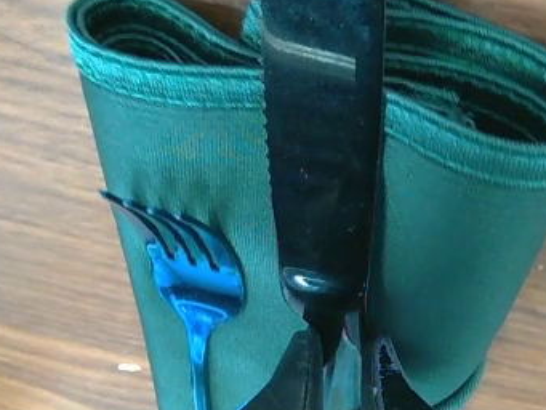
If I'm looking through this camera, how far away is point 122,276? Give it in centimeters. Roughly is fine.
=> 18 centimeters
Find the distance between point 223,297 and the camera. Give it in centimeters. Roughly is fine.
=> 15 centimeters
Distance between point 128,215 and point 248,61 please
Give it in centimeters. Roughly is fine.
=> 5 centimeters
Estimate how far from the lens point 128,215 is. Give it in centimeters. Roughly is fine.
=> 14 centimeters
the depth at point 149,225? Give it in centimeters. Roughly is fine.
=> 14 centimeters
Not the pixel distance, the real one: how far is point 445,359 from point 149,225? Give it in centimeters. Roughly is fine.
=> 7 centimeters
Compute the depth of point 248,61 in camera coordinates. Give it in centimeters. Roughly is fine.
=> 11 centimeters
Check whether the distance from the camera to point 445,359 is below 22 centimeters. Return a boolean.
=> True
